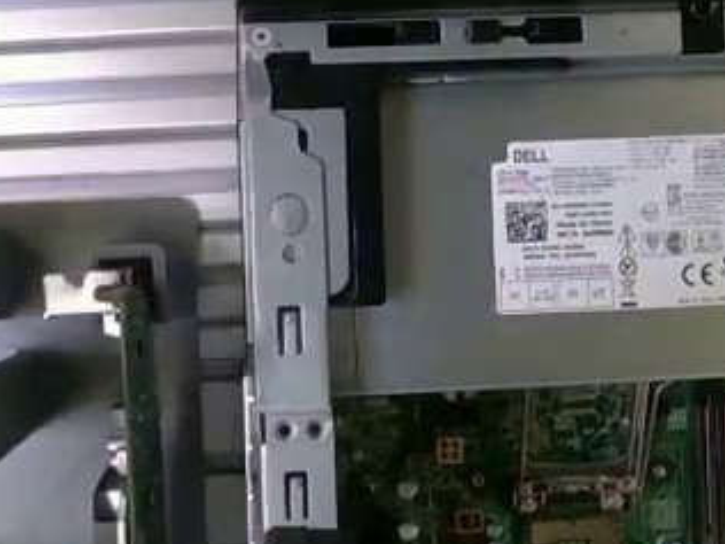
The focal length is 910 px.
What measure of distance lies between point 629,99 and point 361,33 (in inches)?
2.77

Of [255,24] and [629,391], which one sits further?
[629,391]

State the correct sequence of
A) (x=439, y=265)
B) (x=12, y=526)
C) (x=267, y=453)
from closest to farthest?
(x=267, y=453), (x=439, y=265), (x=12, y=526)

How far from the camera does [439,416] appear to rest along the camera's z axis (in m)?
0.372

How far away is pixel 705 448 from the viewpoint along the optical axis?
38.4cm

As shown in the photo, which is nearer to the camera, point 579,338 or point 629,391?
point 579,338

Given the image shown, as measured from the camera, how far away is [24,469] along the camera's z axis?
354mm

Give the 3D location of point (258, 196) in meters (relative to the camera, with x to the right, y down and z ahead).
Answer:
(-0.024, -0.017, 0.206)

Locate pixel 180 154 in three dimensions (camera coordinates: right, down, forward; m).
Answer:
(-0.076, -0.048, 0.369)

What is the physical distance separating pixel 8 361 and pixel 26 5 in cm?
14.8

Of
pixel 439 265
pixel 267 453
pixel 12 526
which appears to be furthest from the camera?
pixel 12 526

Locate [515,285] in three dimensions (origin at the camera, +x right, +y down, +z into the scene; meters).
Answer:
(0.037, 0.003, 0.231)

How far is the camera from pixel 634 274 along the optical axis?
0.235 m

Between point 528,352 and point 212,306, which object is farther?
point 212,306

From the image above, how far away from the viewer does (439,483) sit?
373 mm

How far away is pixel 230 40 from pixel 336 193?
186mm

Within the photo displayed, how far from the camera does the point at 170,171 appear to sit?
1.209 ft

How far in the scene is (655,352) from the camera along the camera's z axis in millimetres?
236

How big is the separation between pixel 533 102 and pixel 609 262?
1.73 inches

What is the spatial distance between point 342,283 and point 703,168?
0.318ft

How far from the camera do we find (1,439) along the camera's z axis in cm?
27.2

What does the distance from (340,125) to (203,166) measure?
6.72 inches

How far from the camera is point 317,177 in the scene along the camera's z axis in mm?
208
